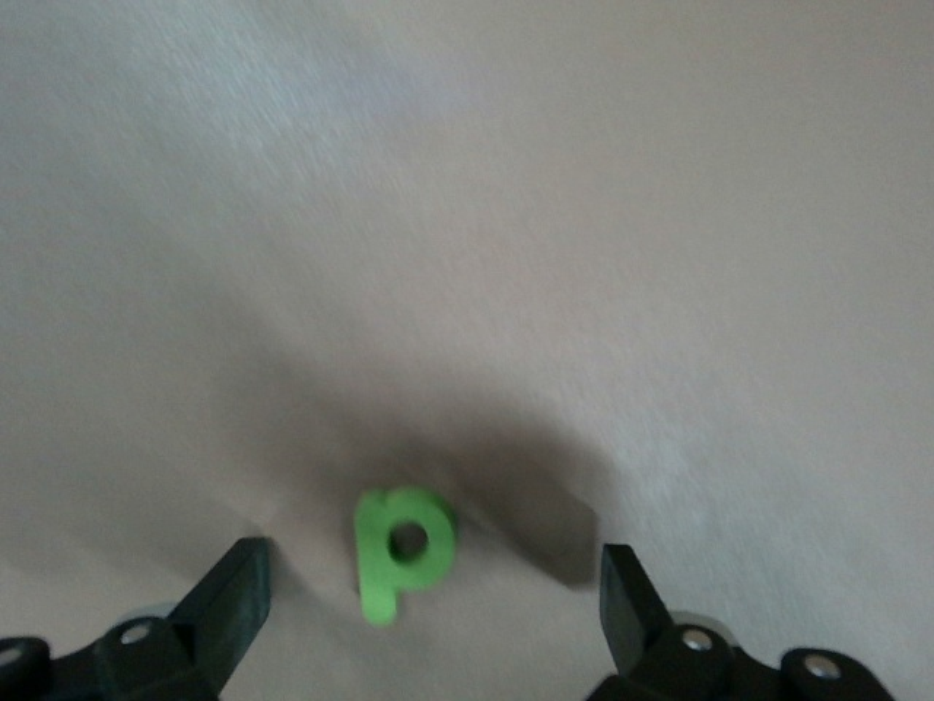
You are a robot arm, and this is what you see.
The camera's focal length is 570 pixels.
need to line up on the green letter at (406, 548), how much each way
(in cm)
Left by 0.7 cm and up by 1.2 cm

